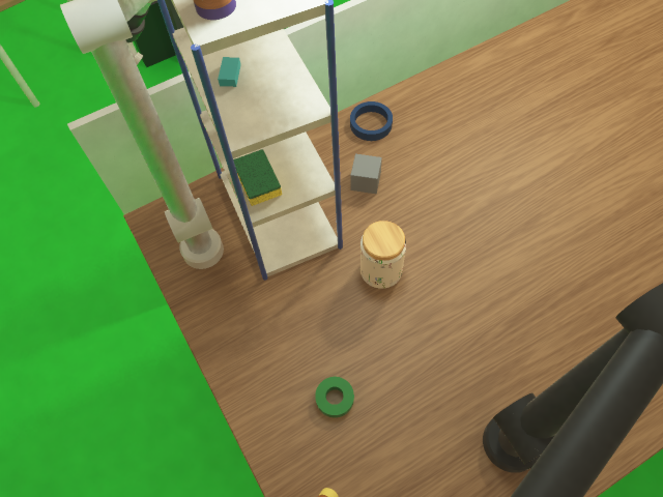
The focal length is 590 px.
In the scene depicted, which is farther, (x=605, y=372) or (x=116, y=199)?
(x=116, y=199)

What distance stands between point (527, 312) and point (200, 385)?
3.656 feet

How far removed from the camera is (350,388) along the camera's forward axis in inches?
41.86

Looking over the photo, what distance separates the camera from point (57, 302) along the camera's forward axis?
202.3 centimetres

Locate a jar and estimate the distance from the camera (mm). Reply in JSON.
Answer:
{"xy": [382, 254], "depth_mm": 1066}

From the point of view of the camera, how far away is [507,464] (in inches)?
38.48

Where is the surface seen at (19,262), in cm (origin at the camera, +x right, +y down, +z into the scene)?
(-110.6, 5.0, 210.5)

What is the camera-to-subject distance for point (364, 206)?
1272 millimetres

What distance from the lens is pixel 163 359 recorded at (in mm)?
1912

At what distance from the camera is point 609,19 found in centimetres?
152.0

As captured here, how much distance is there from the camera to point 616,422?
0.629 metres

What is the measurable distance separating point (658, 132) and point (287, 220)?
859 mm

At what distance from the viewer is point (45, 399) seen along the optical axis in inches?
73.35

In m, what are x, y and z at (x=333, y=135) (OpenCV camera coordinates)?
(0.002, -0.173, 0.908)

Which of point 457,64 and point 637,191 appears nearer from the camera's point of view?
point 637,191

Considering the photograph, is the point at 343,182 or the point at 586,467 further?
the point at 343,182

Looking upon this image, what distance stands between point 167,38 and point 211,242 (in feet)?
5.287

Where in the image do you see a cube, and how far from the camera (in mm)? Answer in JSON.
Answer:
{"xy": [366, 173], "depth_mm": 1243}

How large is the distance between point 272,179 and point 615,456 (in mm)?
751
